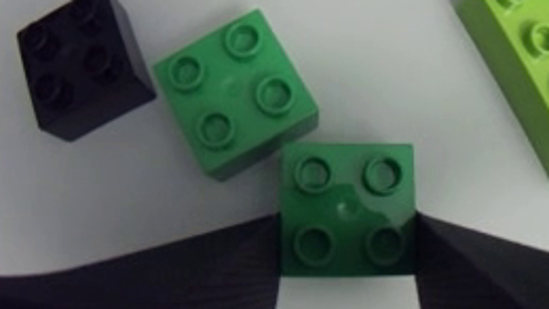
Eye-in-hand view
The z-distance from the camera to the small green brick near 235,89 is 4.5 inches.
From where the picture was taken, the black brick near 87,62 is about 4.7 inches away.
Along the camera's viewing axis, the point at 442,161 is 5.0 inches out.
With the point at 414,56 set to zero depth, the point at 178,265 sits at -2.5 inches.
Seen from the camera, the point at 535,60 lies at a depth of 4.4 inches.
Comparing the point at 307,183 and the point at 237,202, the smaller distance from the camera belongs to the point at 307,183.
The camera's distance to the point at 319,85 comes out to 5.3 inches.
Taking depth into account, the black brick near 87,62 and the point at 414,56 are 3.6 inches apart.
